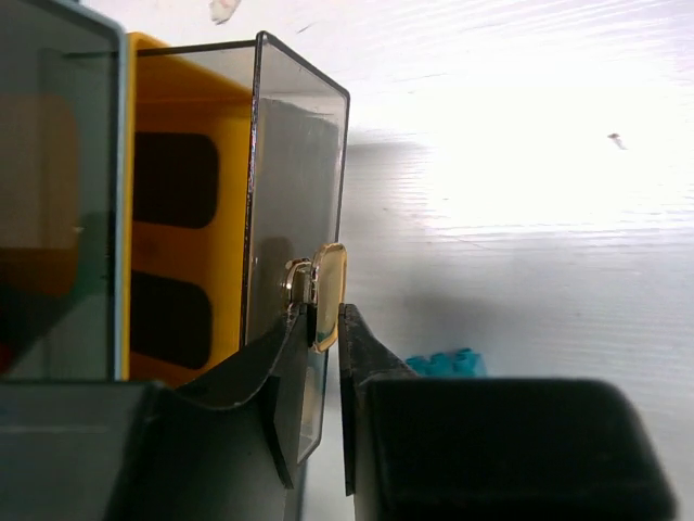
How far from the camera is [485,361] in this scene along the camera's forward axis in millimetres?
247

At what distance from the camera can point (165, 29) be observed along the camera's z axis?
319 mm

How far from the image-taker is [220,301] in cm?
21.2

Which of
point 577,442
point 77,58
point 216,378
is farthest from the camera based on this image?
point 77,58

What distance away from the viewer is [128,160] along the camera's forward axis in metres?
0.13

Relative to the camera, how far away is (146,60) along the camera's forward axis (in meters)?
0.14

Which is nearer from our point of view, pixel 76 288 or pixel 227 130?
pixel 76 288

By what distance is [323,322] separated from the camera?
0.495ft

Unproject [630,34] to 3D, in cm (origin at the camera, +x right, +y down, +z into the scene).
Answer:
(14.2, -11.2, 20.4)

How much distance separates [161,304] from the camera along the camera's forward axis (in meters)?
0.23

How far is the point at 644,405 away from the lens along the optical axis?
217 mm

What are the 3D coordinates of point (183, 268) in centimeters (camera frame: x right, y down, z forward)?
(-8.0, 0.2, 22.0)

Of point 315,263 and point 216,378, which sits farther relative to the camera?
point 315,263

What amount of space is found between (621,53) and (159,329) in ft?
0.90

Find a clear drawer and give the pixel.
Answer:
(295, 185)

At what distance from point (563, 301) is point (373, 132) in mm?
145

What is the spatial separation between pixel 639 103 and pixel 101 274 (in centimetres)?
24.7

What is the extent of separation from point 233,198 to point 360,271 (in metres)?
0.10
